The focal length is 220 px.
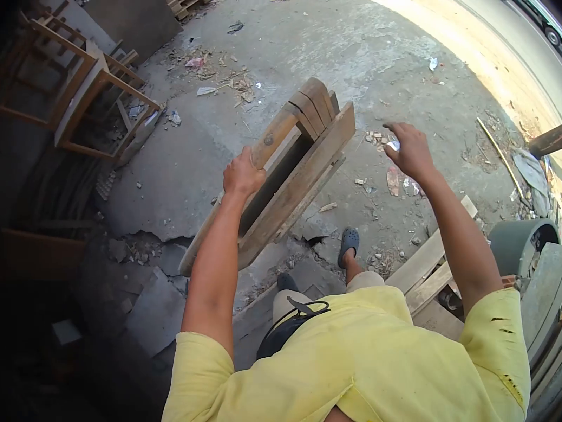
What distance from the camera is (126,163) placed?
1.601m

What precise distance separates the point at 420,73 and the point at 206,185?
1907mm

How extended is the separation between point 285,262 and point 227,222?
101.3cm

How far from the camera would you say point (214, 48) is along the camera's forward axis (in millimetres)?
1648

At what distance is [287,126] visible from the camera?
0.467 m

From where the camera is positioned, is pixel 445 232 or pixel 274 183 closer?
pixel 445 232

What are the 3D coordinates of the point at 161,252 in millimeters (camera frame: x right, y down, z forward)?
(-1028, 349, 1664)

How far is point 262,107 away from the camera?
1.462 m

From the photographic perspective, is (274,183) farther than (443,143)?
No

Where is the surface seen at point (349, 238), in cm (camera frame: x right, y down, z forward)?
(39.8, 15.9, 122.6)

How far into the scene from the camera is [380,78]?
1274 millimetres

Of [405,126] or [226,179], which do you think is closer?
[405,126]

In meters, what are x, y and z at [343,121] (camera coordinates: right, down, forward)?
(0.200, -0.290, 0.647)

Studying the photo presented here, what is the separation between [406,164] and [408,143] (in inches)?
1.69

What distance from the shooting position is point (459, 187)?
1.139 meters

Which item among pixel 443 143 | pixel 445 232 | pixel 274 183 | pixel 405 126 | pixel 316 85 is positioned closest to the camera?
pixel 445 232

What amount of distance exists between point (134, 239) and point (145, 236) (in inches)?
6.85

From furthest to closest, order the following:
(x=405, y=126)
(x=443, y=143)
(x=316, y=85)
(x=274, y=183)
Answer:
(x=443, y=143)
(x=274, y=183)
(x=316, y=85)
(x=405, y=126)

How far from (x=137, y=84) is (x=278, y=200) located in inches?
85.99

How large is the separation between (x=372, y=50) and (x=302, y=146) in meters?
1.450

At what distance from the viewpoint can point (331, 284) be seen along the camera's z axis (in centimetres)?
127.0

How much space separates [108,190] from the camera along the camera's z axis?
64.15 inches

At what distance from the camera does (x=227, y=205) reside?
1.357 feet
